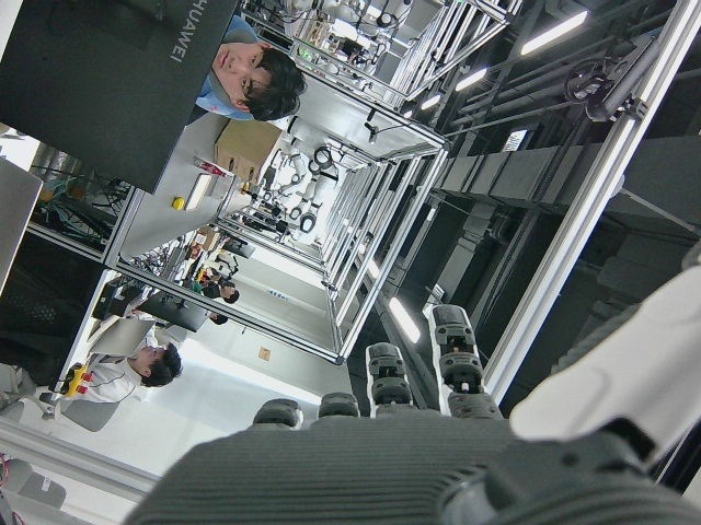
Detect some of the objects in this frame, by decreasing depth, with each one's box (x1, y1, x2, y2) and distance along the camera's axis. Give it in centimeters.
- silver laptop: [0, 159, 43, 294], 91.6 cm
- black computer monitor: [0, 0, 238, 192], 82.4 cm

